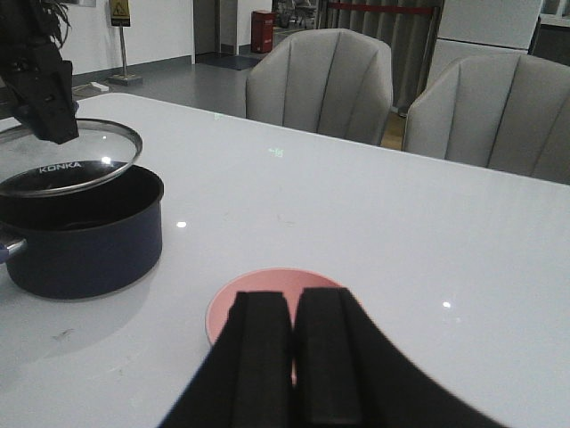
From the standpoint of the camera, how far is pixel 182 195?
0.67m

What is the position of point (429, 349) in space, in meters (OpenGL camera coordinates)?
(0.142, -0.140, -0.425)

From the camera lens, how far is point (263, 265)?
52.5 cm

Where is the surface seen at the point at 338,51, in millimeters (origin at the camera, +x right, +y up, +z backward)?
(181, 490, -1416)

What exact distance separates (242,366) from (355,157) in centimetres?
81.0

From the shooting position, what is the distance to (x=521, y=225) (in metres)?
0.66

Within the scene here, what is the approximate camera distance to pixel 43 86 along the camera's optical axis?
374 millimetres

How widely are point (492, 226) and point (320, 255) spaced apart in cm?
28.2

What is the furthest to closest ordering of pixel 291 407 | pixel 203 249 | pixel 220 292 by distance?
pixel 203 249
pixel 220 292
pixel 291 407

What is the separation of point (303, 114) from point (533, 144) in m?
0.69

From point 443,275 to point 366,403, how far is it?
0.50m

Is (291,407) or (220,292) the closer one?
(291,407)

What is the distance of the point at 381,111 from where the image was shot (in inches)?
50.20

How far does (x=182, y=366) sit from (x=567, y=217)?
24.94 inches

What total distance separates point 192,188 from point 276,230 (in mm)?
175

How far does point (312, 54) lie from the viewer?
4.696ft

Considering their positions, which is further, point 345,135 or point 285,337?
point 345,135

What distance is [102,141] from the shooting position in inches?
18.77

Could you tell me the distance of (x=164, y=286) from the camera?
1.561 ft

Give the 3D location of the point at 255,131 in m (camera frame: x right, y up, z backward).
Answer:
(-0.061, 0.160, -0.969)

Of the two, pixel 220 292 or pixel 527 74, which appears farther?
pixel 527 74

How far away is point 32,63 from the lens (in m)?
0.36

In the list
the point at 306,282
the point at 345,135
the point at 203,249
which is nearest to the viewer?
the point at 306,282
